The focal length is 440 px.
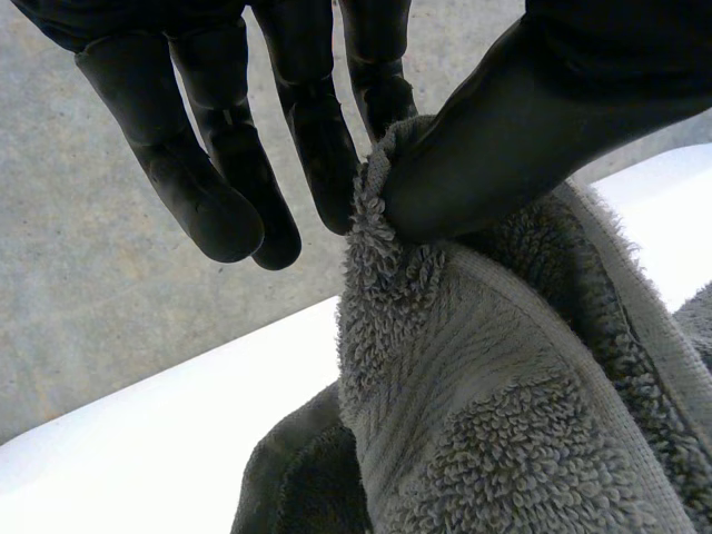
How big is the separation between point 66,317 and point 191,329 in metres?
0.154

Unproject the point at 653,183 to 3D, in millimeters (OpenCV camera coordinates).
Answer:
(466, -138, 681)

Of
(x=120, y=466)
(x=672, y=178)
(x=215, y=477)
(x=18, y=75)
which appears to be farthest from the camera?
(x=672, y=178)

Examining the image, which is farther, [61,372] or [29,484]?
[61,372]

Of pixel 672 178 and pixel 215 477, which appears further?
pixel 672 178

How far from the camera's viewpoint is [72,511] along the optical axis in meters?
0.378

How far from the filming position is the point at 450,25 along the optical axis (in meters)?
0.654

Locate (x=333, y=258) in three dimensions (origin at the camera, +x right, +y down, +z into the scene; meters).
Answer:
(-0.036, -0.018, 0.658)

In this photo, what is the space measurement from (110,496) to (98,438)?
0.418 ft

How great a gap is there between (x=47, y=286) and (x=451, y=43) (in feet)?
2.150

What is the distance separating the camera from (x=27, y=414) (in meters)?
0.560

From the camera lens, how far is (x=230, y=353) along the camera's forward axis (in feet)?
1.926

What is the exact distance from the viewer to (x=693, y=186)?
2.024 feet

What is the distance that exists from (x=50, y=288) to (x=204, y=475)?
1.153 ft

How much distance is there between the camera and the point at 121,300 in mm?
574

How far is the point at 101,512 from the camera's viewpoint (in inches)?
14.28

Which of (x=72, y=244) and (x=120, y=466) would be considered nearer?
(x=120, y=466)

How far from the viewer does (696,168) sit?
0.685 meters

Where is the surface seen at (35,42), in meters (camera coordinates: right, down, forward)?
(-0.367, -0.260, 0.494)

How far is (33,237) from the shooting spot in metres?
0.530

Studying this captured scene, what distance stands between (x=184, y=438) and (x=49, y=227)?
0.321 meters

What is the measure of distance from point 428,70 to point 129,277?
52.0cm

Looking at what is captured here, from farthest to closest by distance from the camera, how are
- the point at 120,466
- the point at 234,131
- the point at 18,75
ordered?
the point at 18,75 → the point at 120,466 → the point at 234,131
